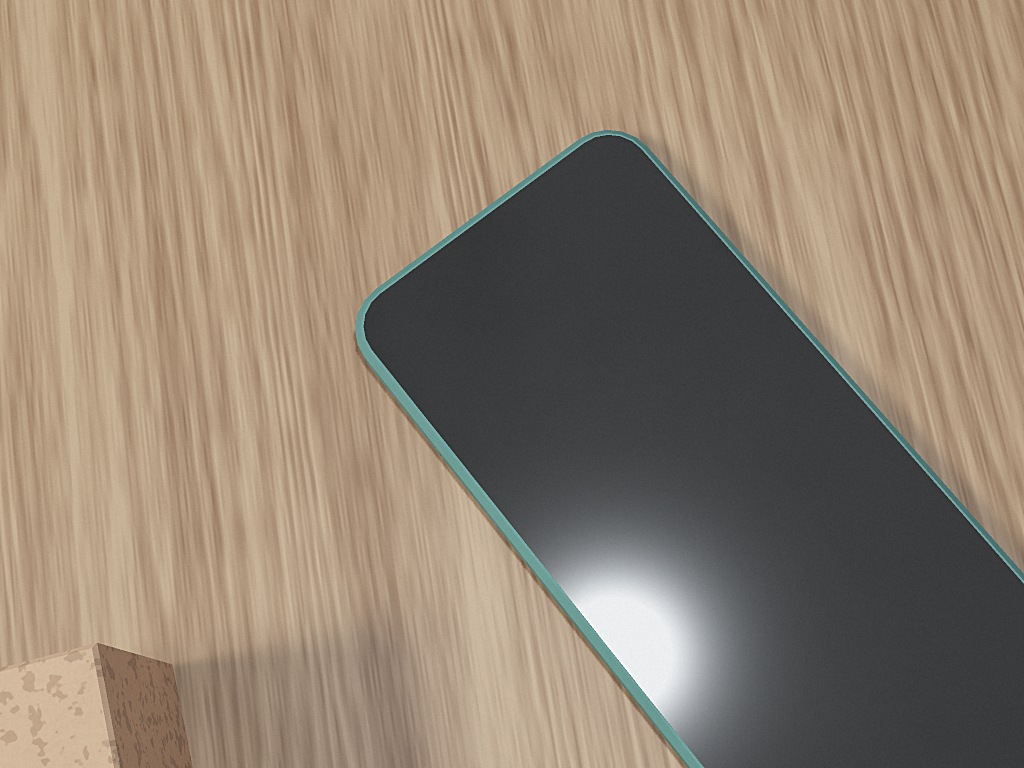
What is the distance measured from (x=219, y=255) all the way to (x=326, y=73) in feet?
0.162

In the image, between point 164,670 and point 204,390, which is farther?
point 204,390

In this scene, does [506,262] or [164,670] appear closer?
[164,670]

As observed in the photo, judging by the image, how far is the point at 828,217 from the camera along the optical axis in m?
0.320

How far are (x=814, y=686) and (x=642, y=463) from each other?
5.6cm

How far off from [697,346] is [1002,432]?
6.8 centimetres

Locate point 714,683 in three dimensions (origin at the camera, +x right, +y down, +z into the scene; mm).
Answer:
(40, 60, 286)

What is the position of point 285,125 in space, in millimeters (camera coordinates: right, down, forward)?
(-51, -59, 326)

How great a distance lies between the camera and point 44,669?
0.790 ft

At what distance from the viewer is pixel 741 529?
294 millimetres

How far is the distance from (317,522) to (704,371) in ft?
0.287

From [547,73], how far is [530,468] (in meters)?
0.094

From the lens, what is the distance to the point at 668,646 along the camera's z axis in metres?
0.288

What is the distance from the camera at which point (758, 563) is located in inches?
11.50

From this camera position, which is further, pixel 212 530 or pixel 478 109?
pixel 478 109

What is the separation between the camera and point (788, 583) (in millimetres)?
291

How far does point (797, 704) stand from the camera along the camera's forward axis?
285 mm

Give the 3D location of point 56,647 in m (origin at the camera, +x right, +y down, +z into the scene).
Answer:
(-0.094, 0.054, 0.297)

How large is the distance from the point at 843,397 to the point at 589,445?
0.178ft

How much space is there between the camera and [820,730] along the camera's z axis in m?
0.284

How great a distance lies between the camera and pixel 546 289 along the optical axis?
1.008 ft
